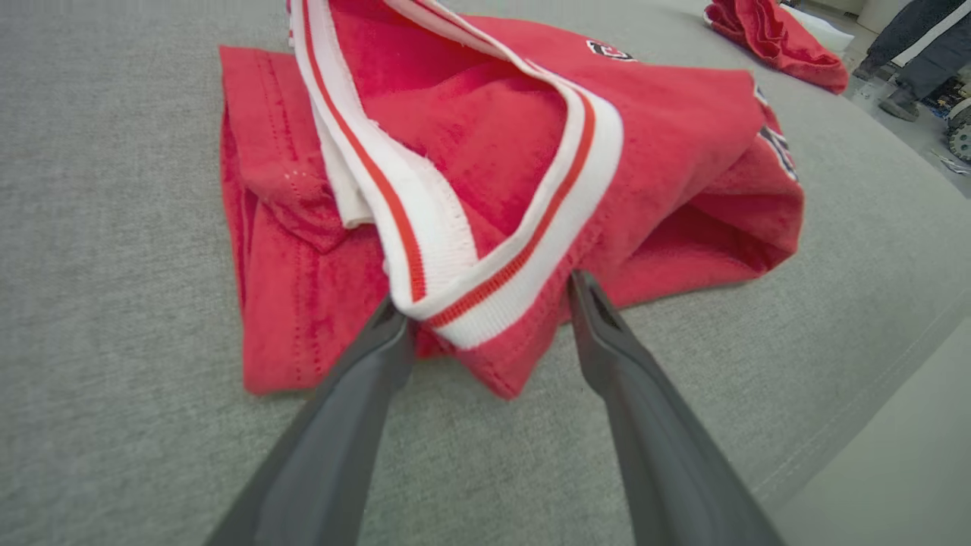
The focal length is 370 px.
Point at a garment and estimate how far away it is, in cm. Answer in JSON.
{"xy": [453, 169], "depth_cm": 11.5}
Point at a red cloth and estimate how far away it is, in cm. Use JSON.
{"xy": [753, 21], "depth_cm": 39.4}
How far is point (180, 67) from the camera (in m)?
0.157
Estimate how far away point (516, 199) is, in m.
0.107
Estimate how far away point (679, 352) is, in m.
0.146
